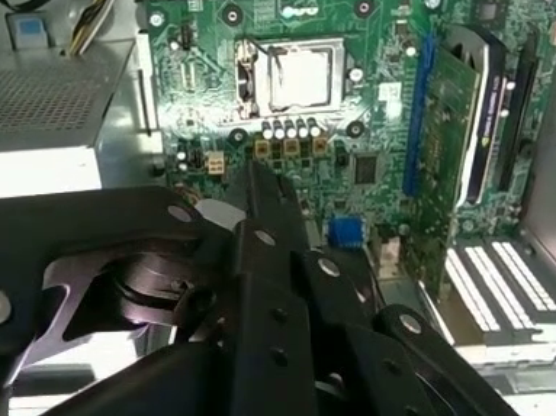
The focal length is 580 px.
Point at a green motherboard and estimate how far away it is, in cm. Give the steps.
Position in the image: (338, 86)
Edge pixels: (152, 58), (546, 105)
Apparent size = √((546 − 152)² + (105 − 58)²) = 397 px
Actual size ≈ 24.7 cm
Distance from the camera = focal length × actual size / apparent size = 580 × 24.7 / 397 = 36.1 cm
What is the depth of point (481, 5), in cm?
32.5
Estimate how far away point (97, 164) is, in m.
0.226
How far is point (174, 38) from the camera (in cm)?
33.5
